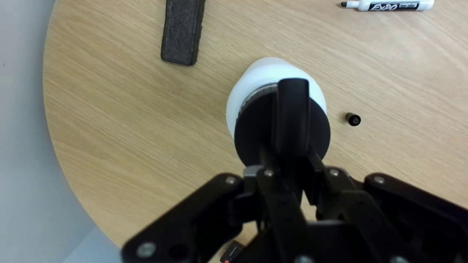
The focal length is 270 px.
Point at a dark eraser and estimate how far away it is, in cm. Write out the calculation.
Pixel: (185, 28)
Edges: (164, 29), (200, 33)
Size in pixels = √((200 − 164)² + (33 − 29)²) = 36 px
Real size ≈ 5.3 cm
Depth = focal length × real size / size in pixels = 270 × 5.3 / 36 = 39.8 cm
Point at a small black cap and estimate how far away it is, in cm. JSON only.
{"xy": [353, 119], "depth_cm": 40.2}
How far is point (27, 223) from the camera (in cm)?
59.0
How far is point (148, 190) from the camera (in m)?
0.51
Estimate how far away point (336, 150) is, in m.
0.45
